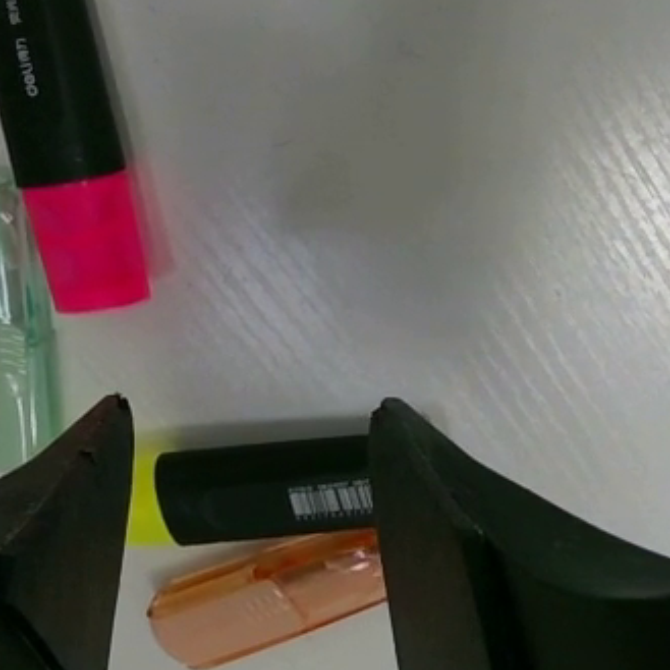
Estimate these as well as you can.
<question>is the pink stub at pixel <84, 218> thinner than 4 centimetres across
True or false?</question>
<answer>true</answer>
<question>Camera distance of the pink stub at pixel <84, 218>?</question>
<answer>approx. 18.3 centimetres</answer>
